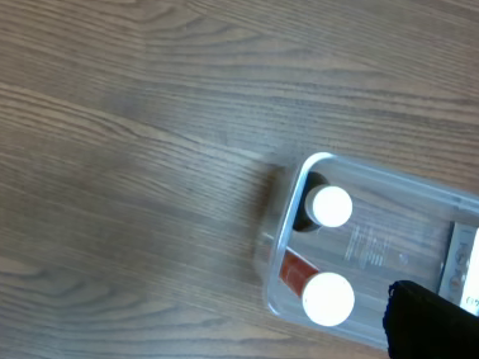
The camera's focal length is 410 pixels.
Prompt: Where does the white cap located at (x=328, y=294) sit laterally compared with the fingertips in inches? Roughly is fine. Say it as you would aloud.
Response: four inches right

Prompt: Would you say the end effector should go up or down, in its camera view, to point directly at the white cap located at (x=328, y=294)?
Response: down

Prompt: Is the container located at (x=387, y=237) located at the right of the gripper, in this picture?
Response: yes

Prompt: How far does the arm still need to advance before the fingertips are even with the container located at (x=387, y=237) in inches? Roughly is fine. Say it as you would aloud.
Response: ten inches

